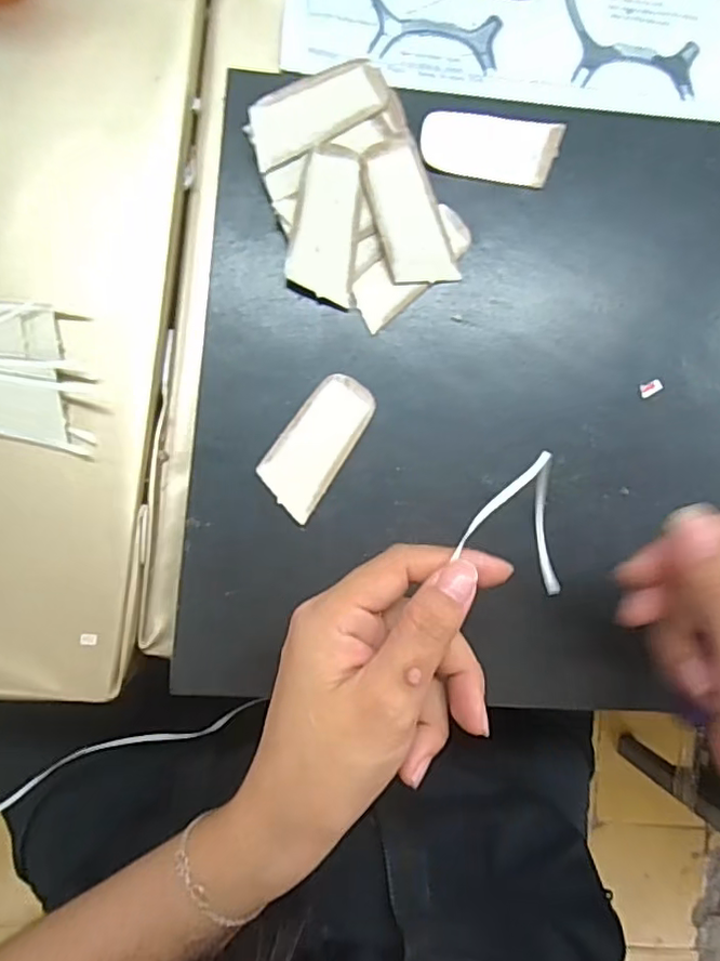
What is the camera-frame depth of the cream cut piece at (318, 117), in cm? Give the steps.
Opposite edges: (251, 143), (384, 78)
Real span across the view ≈ 7.0 cm
Span in pixels = √((384 - 251)² + (143 - 78)²) = 148 px
Focal length ≈ 640 px
Depth = focal length × real span / span in pixels = 640 × 7.0 / 148 = 30.3 cm
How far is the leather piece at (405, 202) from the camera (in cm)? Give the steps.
Opposite edges: (384, 142), (430, 285)
Real span across the view ≈ 7.3 cm
Span in pixels = √((430 - 384)² + (285 - 142)²) = 150 px
Depth = focal length × real span / span in pixels = 640 × 7.3 / 150 = 31.1 cm
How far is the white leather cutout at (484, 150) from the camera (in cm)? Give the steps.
Opposite edges: (419, 140), (557, 157)
Real span across the view ≈ 7.0 cm
Span in pixels = √((557 - 419)² + (157 - 140)²) = 139 px
Depth = focal length × real span / span in pixels = 640 × 7.0 / 139 = 32.2 cm
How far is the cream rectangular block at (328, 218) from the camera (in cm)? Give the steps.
Opposite edges: (331, 146), (316, 298)
Real span across the view ≈ 7.2 cm
Span in pixels = √((331 - 316)² + (298 - 146)²) = 153 px
Depth = focal length × real span / span in pixels = 640 × 7.2 / 153 = 30.1 cm
